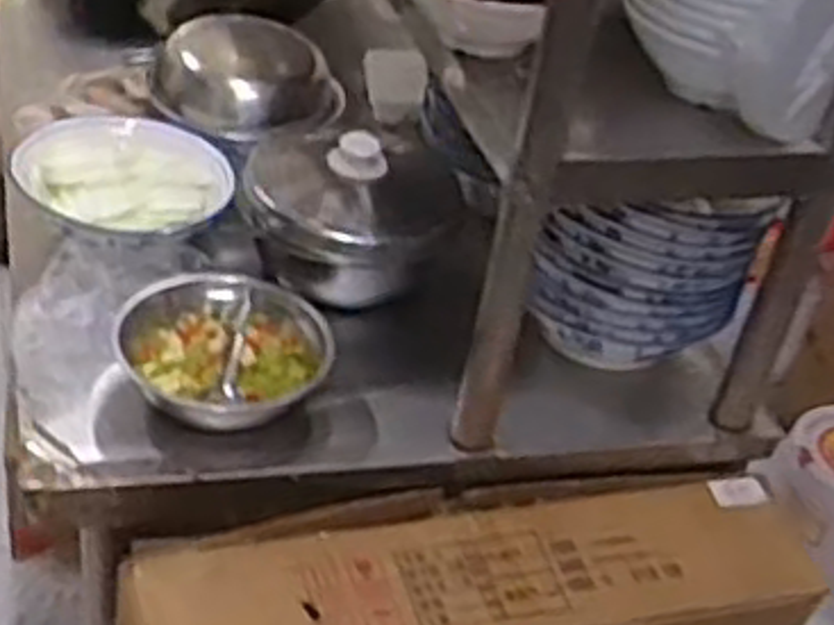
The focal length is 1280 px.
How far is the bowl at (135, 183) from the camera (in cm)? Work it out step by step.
Edge pixels: (8, 165), (235, 188)
Real span ≈ 23.7 cm
Apparent span = √((235 - 8)² + (188 - 165)²) = 228 px
Depth = focal length × real span / apparent span = 1280 × 23.7 / 228 = 133.1 cm
